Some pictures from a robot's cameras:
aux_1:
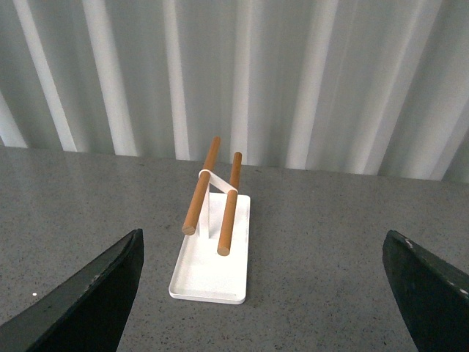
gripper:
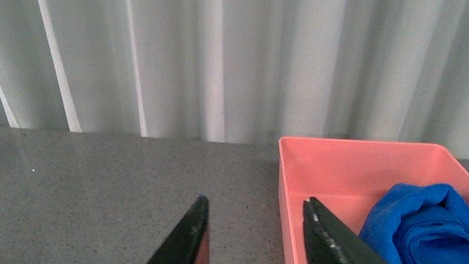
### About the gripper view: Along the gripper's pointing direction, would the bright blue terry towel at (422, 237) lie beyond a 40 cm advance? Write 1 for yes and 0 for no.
0

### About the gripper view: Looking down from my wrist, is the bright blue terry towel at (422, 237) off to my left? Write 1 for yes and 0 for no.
0

